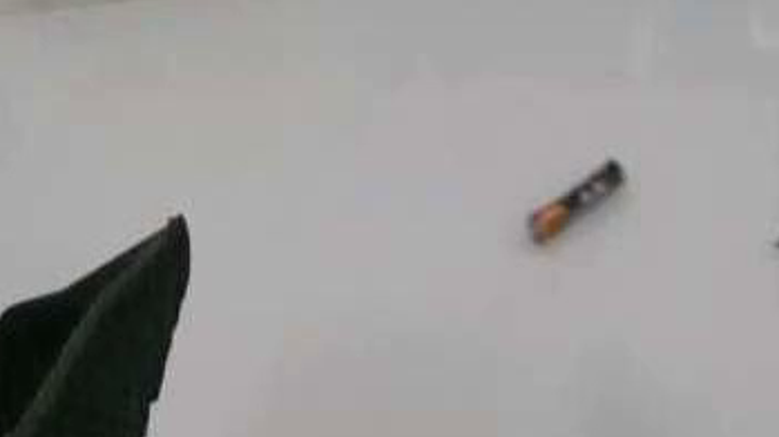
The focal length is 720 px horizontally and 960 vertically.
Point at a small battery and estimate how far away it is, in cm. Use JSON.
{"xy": [574, 201], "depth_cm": 28.1}
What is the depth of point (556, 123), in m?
0.32
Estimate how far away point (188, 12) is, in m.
0.45
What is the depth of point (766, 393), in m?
0.23
